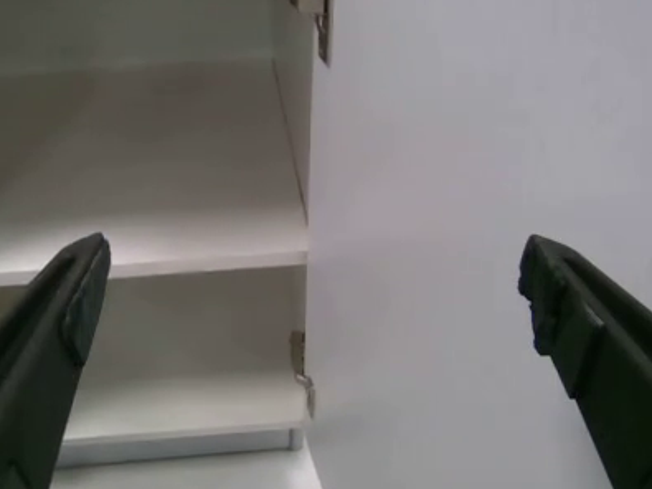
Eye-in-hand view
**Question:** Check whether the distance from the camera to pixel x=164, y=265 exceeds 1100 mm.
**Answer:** no

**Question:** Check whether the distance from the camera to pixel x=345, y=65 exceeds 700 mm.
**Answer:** no

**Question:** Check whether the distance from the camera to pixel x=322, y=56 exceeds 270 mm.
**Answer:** yes

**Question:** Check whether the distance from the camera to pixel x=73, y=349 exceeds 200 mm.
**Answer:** no

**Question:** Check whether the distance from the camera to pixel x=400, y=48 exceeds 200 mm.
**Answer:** yes

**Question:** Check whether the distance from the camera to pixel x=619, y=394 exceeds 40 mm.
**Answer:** yes

